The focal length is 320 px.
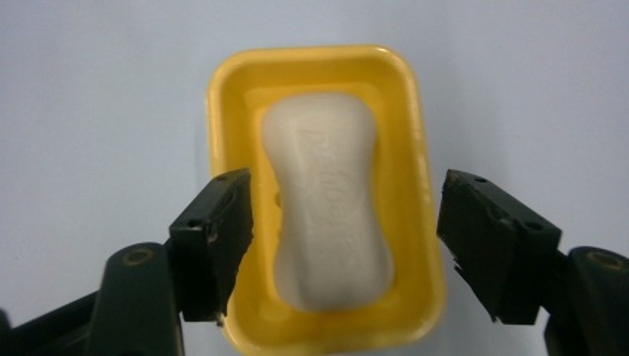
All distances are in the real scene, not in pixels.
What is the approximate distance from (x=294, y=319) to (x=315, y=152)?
7.1 cm

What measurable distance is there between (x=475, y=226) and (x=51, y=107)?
0.20 m

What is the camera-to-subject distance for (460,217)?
0.09 metres

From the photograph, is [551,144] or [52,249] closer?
[52,249]

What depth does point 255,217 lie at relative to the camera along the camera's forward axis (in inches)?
6.06

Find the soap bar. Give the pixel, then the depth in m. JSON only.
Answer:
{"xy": [331, 200], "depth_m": 0.126}

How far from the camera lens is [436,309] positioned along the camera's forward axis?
0.426ft

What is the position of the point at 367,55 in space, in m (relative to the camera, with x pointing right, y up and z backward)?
(0.024, 0.054, -0.143)

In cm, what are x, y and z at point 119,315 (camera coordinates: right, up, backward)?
(-3.2, -2.2, -5.2)

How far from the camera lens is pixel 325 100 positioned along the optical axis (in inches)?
5.27

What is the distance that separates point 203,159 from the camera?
166mm

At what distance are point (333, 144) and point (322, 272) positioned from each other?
0.05 metres

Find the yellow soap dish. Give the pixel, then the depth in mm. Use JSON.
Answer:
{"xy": [229, 95], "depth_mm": 142}

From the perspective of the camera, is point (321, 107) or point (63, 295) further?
point (63, 295)

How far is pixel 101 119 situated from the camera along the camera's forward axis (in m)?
0.17

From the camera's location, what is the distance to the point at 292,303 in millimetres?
129

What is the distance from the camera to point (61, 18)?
0.558 ft

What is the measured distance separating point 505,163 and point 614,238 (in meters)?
0.07

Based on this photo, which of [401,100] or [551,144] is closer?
[401,100]
